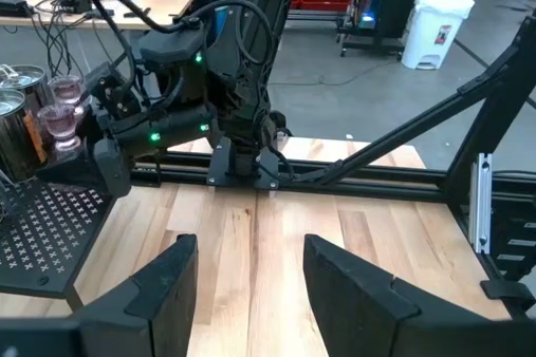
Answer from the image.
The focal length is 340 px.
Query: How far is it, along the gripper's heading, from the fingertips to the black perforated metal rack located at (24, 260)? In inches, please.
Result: About 7.5 inches.
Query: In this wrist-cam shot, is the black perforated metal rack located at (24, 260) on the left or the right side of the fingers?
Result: Left.
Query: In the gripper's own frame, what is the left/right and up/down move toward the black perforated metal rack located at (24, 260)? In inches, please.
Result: Left: 7.9 inches, down: 4.6 inches.
